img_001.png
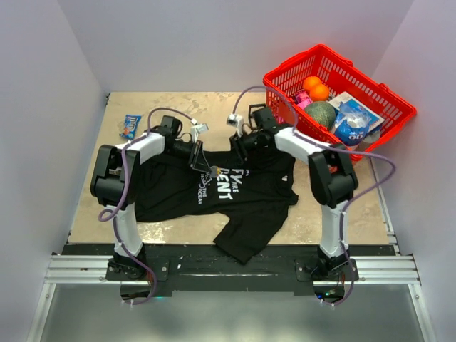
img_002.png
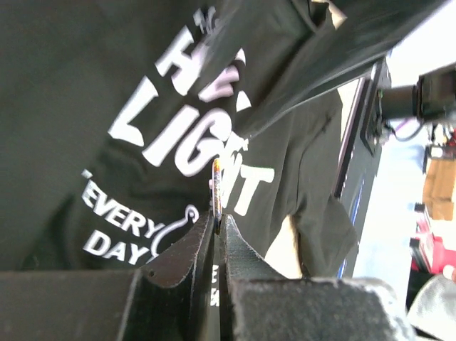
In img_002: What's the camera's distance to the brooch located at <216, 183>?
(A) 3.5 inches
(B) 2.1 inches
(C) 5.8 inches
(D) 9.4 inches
C
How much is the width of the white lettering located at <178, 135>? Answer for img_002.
0.5 inches
